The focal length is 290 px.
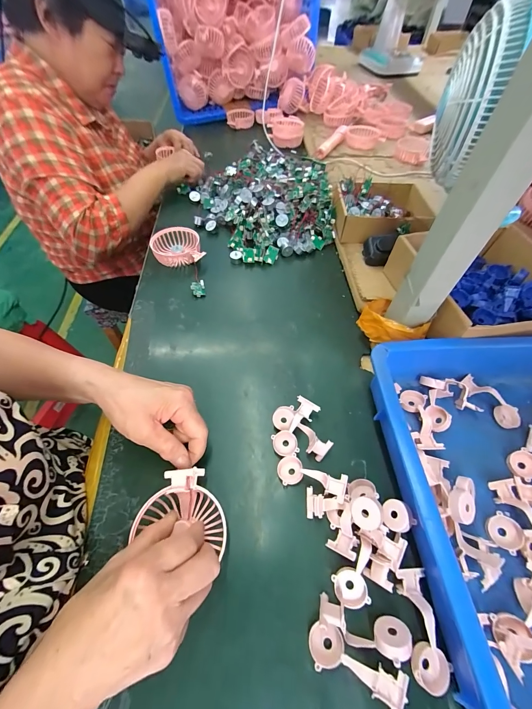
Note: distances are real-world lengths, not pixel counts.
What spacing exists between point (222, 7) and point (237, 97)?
0.204m

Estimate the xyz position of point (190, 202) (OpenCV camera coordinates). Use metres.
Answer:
(-0.178, -0.360, 0.678)

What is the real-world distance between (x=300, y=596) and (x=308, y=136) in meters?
1.038

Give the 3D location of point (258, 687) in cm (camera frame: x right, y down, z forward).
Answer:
(-0.6, 27.4, 23.5)

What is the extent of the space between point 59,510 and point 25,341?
192 millimetres

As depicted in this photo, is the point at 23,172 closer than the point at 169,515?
No

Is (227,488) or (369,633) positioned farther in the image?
(227,488)

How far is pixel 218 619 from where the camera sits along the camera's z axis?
0.262m

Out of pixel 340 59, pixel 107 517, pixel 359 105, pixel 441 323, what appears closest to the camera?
pixel 107 517

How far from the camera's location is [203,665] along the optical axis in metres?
0.245

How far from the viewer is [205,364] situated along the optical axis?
0.414 metres

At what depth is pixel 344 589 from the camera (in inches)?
10.52

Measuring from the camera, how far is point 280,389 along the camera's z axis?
0.390m

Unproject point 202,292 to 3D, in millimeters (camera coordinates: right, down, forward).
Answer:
(-109, -107, 492)

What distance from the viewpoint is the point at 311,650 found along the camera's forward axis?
0.240 m

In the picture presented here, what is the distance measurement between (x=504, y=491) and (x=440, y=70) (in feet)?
5.381

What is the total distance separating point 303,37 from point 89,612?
126.4 centimetres

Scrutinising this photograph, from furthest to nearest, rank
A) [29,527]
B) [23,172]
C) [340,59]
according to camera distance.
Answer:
[340,59] > [23,172] > [29,527]

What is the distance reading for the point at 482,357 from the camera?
1.175 feet

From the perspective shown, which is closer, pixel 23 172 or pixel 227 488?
pixel 227 488

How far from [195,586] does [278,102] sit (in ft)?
4.017

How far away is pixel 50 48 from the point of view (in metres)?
0.557

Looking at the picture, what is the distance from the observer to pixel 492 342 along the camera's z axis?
349 mm
